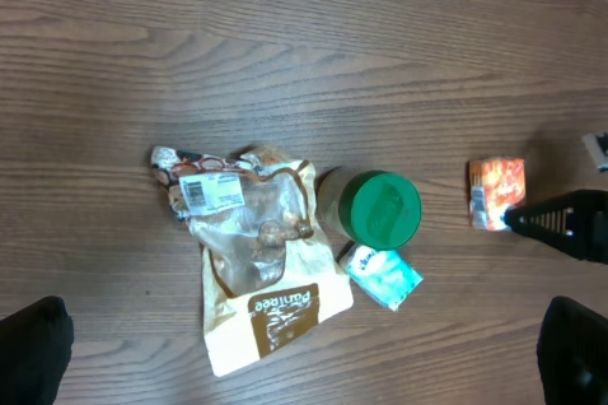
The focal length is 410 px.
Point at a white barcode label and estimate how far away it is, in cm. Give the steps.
Pixel: (213, 192)
Edge pixels: (185, 197), (241, 186)
Size in the image = √((241 − 185)² + (197 − 186)²) = 57 px
Physical size ≈ 4.8 cm
Distance from the camera = focal length × physical size / size in the image = 410 × 4.8 / 57 = 34.5 cm
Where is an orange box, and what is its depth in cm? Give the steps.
Pixel: (496, 173)
Edge pixels: (497, 158), (497, 229)
Size in the image = 229 − 158 = 71 px
Physical size ≈ 7.7 cm
Distance from the camera = focal length × physical size / size in the image = 410 × 7.7 / 71 = 44.5 cm
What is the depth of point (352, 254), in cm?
40.6
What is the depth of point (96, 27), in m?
0.353
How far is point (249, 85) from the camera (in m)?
0.389
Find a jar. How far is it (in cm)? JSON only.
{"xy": [369, 200], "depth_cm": 33.9}
